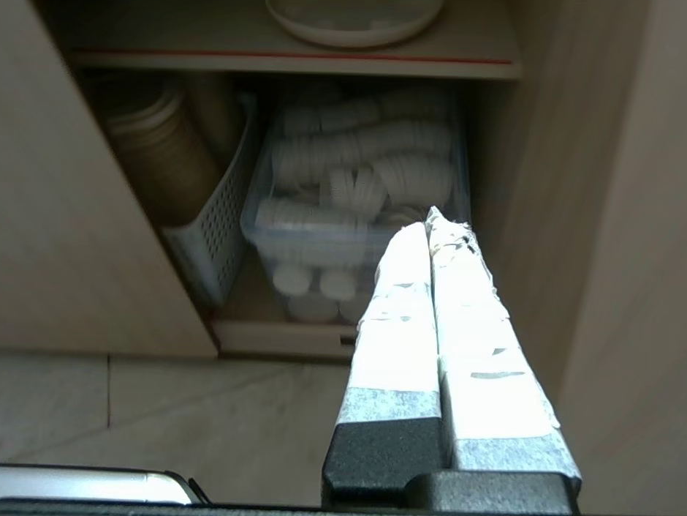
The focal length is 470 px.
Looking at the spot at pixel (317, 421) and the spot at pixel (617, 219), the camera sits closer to the spot at pixel (617, 219).
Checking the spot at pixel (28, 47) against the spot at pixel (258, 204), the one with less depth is the spot at pixel (28, 47).
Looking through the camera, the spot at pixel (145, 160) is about 643 mm away.
